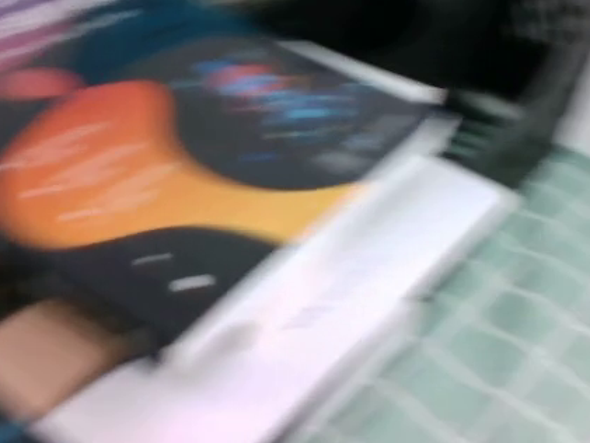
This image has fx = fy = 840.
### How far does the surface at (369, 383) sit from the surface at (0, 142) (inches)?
8.1

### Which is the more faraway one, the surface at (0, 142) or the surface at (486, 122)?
surface at (486, 122)

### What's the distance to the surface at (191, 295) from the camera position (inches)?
9.6

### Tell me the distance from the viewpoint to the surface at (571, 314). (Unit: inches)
18.4

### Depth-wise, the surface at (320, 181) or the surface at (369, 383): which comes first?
surface at (320, 181)

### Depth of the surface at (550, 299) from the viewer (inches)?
18.7

